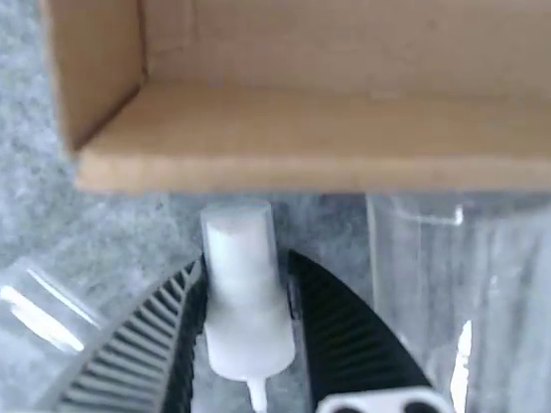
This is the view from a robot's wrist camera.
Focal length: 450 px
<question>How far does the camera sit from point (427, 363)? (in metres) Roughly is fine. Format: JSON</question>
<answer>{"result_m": 0.13}</answer>
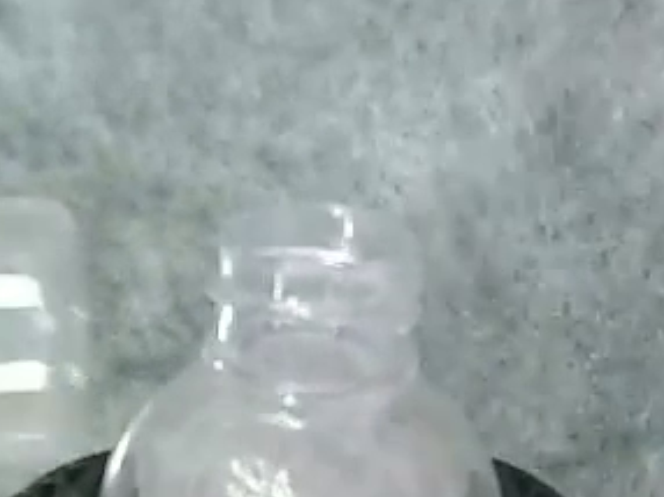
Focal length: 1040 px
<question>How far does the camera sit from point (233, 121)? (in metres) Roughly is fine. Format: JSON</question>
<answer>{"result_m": 0.18}</answer>
